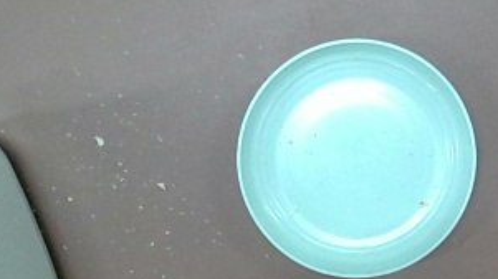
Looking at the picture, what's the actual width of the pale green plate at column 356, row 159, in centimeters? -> 20.1 cm
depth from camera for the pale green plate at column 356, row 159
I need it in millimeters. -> 549 mm
